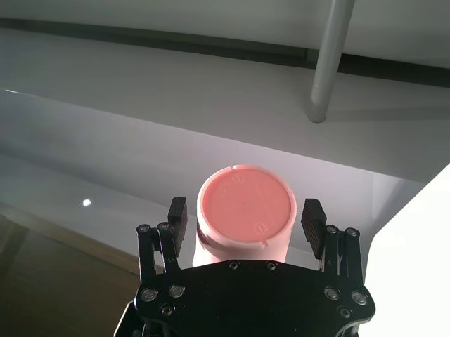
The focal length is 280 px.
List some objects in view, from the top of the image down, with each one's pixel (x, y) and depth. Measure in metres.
gray metal rod: [330, 50], 0.591 m
pink cup: [244, 211], 0.150 m

